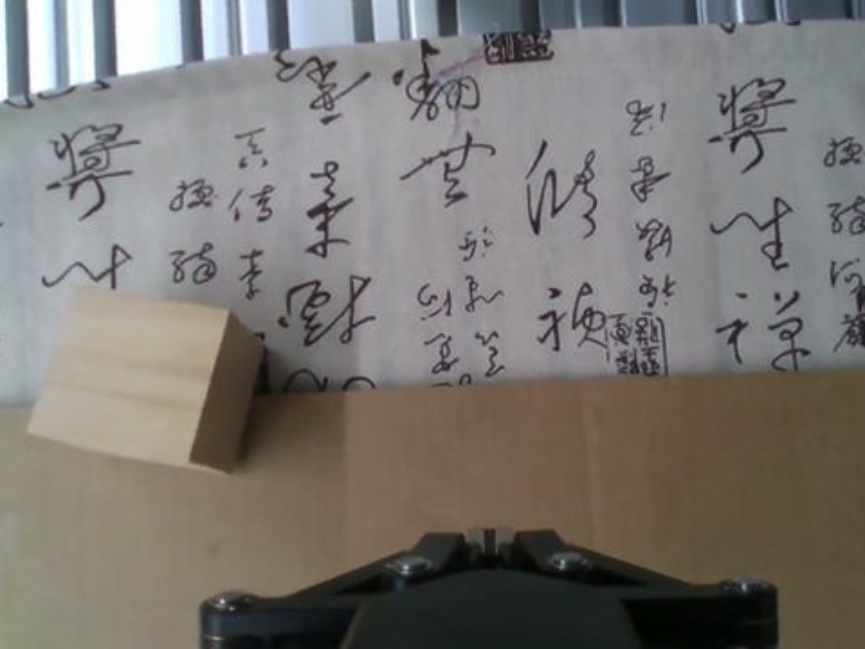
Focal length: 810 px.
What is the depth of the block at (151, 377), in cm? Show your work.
True size: about 7.8 cm
Endpoints: (52, 358), (252, 398)
Apparent size = sqrt((252 - 52)^2 + (398 - 358)^2) = 204 px
Depth = focal length * true size / apparent size = 810 * 7.8 / 204 = 31.0 cm
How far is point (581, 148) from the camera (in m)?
0.387
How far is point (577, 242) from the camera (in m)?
0.384
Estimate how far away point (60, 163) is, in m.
0.371
